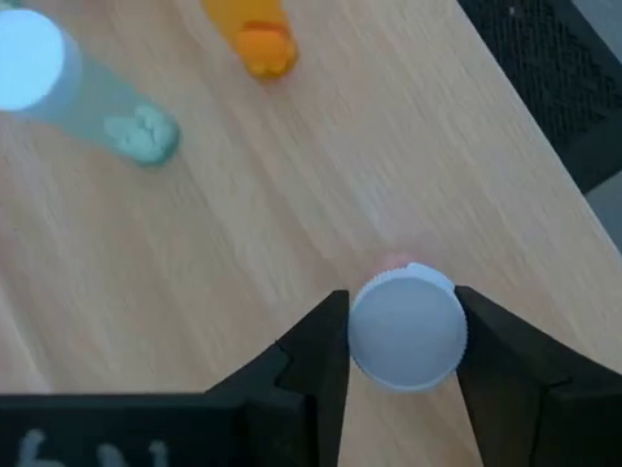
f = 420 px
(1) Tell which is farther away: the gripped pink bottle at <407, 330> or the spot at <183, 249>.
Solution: The spot at <183, 249>.
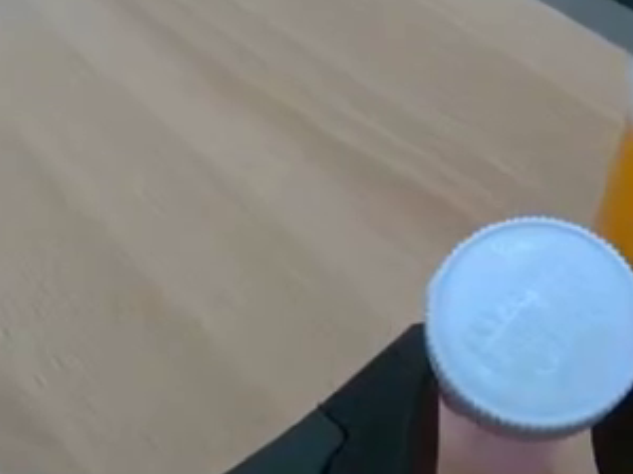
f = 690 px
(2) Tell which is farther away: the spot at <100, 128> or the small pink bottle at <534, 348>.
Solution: The spot at <100, 128>.
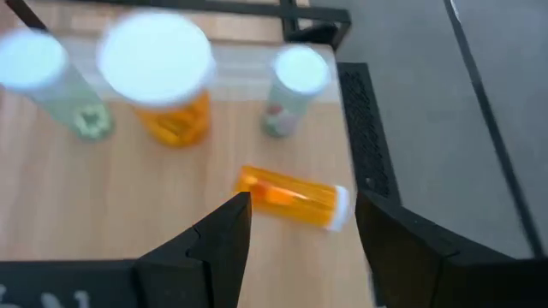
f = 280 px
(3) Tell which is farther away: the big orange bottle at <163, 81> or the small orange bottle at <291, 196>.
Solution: The small orange bottle.
